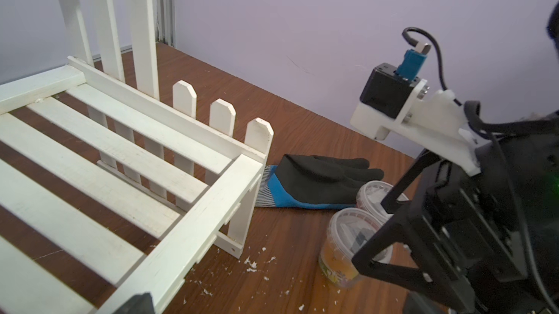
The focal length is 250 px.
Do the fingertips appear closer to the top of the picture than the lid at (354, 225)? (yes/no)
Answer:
no
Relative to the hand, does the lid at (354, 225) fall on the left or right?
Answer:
right
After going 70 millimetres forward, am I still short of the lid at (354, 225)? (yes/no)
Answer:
yes
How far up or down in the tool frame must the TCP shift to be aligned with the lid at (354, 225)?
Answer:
109 millimetres down
